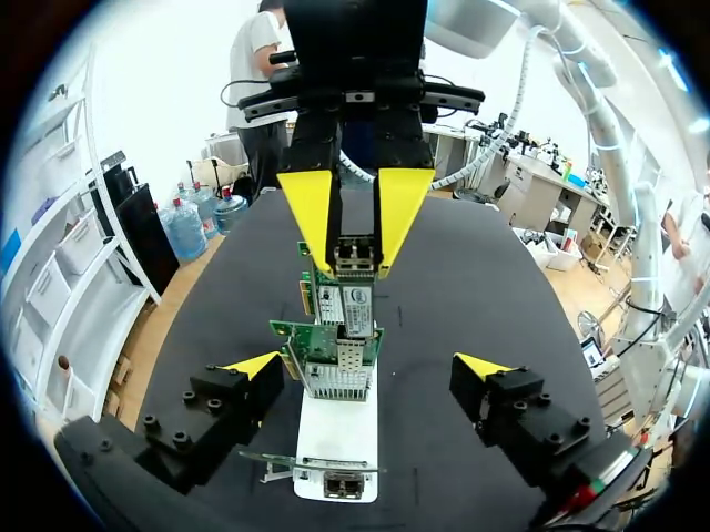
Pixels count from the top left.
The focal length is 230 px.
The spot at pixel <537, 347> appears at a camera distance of 28 cm.
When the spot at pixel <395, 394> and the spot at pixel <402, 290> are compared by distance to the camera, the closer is the spot at pixel <395, 394>.
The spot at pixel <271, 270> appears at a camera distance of 37 cm.
